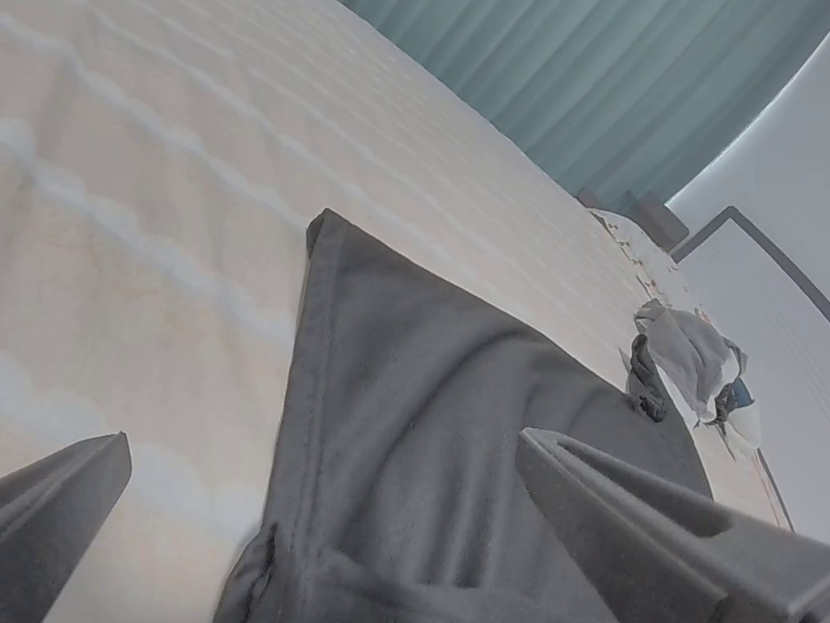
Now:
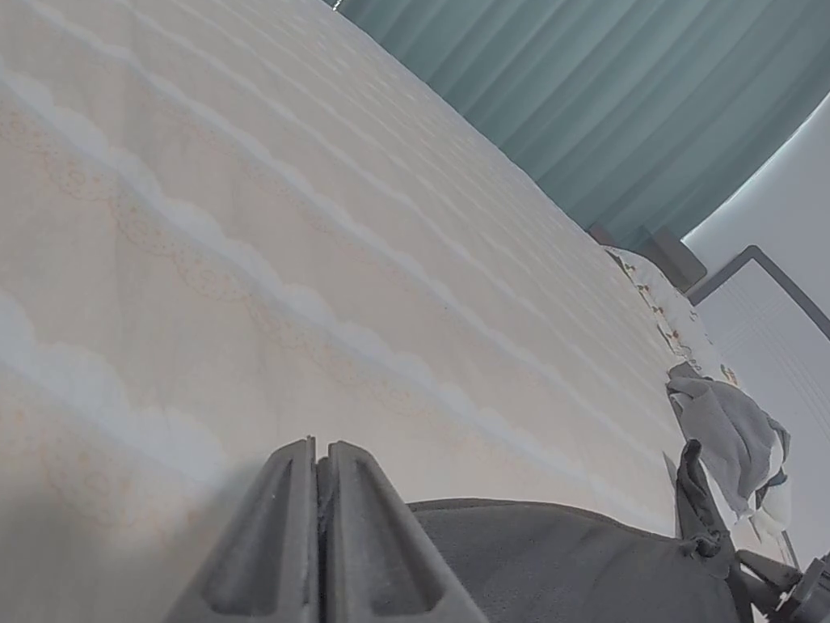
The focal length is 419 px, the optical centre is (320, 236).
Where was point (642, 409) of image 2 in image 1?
[600, 314]
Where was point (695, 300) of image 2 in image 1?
[677, 257]
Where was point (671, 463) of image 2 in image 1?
[624, 354]
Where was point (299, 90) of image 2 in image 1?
[330, 72]
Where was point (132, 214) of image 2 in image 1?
[269, 137]
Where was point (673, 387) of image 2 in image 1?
[639, 315]
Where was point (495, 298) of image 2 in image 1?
[471, 211]
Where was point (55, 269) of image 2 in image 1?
[248, 155]
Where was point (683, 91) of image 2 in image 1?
[663, 63]
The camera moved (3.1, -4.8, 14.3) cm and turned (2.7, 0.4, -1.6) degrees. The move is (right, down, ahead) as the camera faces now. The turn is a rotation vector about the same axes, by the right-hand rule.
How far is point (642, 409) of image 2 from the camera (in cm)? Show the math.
Same point in image 1: (600, 314)
Lens distortion: too large to triangulate
Depth by eye ≈ 38.1 cm
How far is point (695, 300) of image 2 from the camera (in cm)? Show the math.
Same point in image 1: (677, 257)
Lens distortion: too large to triangulate
Depth by eye ≈ 127.3 cm
